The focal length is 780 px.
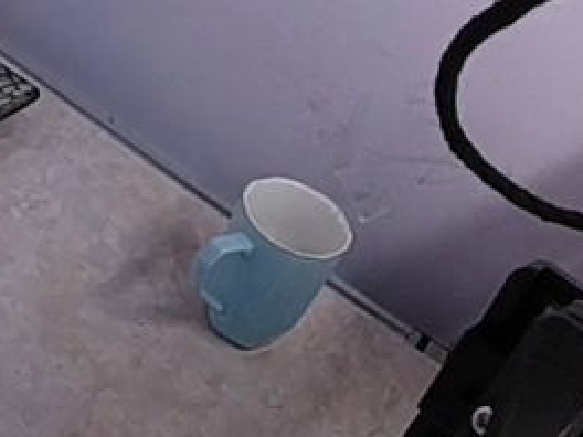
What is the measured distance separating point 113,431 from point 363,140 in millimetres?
360

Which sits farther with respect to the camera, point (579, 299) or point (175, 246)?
point (175, 246)

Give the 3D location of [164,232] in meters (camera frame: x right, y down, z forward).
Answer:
(-0.106, 0.012, 0.647)

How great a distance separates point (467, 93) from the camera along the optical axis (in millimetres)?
652

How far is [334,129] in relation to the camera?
0.72 meters

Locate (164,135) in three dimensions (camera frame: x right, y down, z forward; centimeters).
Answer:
(-13.3, -8.6, 80.5)

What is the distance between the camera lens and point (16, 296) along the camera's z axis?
0.53m

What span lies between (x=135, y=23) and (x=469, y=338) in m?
0.66

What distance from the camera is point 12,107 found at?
0.66 meters

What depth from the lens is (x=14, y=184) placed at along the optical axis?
614mm

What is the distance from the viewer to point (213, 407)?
53.0 cm

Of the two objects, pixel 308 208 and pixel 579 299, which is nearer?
pixel 579 299

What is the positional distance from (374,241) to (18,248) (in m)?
0.34

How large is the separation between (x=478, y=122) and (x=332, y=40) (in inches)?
5.85

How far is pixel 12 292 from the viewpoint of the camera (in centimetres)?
52.8

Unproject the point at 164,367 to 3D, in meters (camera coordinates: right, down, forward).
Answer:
(-0.088, 0.105, 0.538)

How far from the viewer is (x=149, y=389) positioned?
0.52 metres

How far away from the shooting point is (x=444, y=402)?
18.4cm

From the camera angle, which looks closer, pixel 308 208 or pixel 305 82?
pixel 308 208

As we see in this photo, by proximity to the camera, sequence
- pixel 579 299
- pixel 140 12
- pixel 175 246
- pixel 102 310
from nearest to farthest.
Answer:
pixel 579 299, pixel 102 310, pixel 175 246, pixel 140 12

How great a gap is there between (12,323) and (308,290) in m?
0.21

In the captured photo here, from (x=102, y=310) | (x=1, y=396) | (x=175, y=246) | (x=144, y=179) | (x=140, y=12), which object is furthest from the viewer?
(x=140, y=12)

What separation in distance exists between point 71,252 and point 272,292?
0.16m
